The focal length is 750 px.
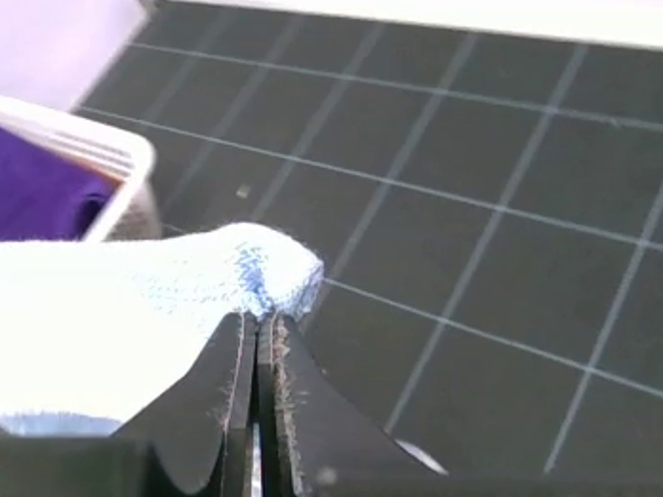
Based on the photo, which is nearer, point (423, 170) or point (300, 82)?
point (423, 170)

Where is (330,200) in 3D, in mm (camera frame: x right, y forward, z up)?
(-2, 675, 43)

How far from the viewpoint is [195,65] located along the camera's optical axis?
0.850 m

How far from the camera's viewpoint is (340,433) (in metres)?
0.086

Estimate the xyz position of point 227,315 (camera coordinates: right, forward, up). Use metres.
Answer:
(-0.019, 0.137, -0.012)

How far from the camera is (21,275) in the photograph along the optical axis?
0.666ft

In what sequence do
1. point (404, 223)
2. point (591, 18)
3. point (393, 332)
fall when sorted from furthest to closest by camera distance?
point (591, 18) > point (404, 223) > point (393, 332)

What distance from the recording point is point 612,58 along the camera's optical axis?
66.2 cm

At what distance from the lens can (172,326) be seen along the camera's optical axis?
0.540 ft

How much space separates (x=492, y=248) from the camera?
1.954ft

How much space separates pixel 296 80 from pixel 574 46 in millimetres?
271

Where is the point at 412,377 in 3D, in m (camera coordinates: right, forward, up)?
(0.059, 0.558, -0.095)

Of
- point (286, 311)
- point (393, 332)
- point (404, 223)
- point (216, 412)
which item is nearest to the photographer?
point (216, 412)

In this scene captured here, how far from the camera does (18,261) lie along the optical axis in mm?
202

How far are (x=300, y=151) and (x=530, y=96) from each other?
21.5cm

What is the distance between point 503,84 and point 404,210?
15.4cm

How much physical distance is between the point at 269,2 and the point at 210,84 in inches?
5.20

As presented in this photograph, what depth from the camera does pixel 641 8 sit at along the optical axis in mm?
662

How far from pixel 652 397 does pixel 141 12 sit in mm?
792

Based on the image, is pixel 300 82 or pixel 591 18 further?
pixel 300 82

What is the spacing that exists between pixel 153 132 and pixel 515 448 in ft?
1.674

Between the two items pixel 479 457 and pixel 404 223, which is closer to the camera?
pixel 479 457

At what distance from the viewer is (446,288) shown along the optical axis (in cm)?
58.9
